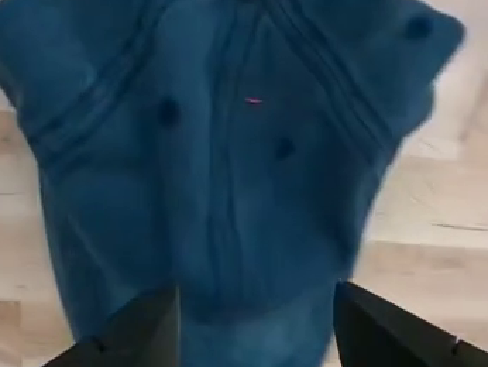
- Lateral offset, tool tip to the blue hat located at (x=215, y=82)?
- Left by 1.3cm
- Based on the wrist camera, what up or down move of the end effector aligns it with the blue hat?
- Up by 4.5cm
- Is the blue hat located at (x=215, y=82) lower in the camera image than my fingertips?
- No
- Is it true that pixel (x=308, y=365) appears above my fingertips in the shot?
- No
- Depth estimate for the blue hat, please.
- 18.0cm
